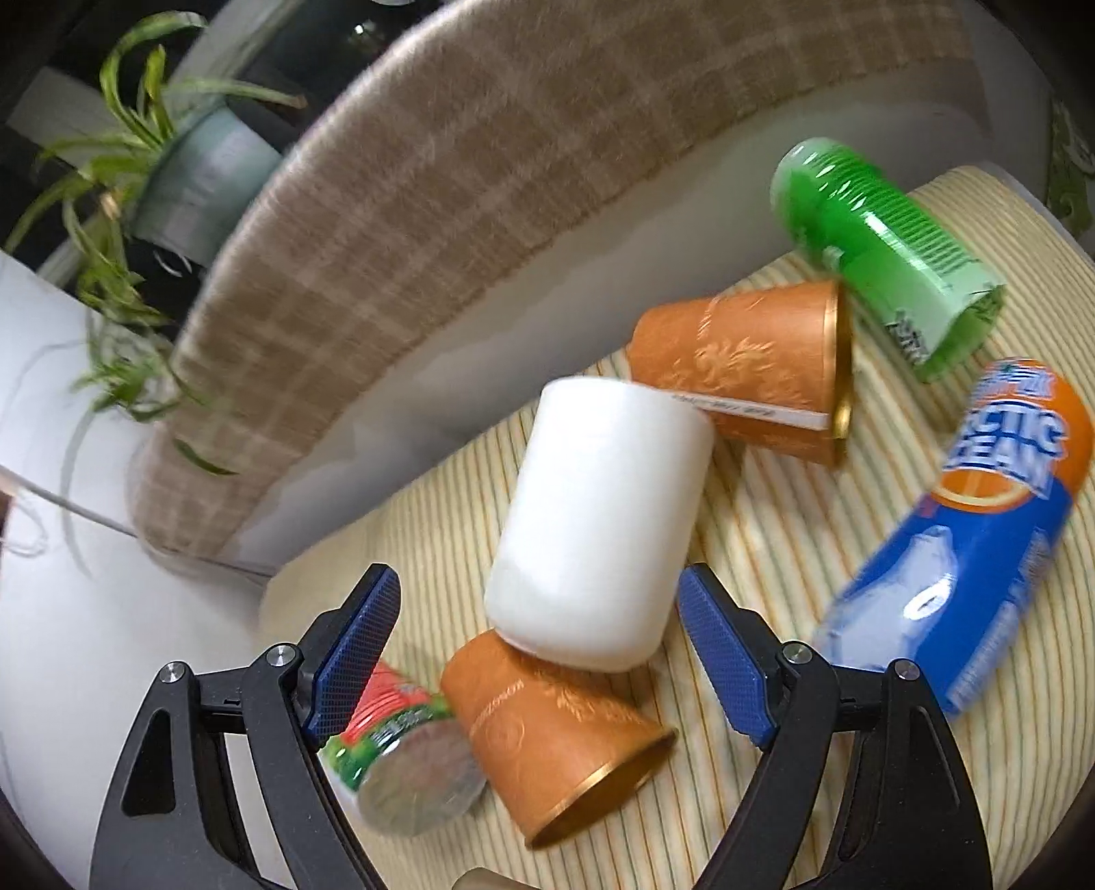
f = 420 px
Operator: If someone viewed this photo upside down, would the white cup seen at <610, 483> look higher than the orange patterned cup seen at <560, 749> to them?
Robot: no
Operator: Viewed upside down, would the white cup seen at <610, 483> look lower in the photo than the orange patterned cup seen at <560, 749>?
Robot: yes
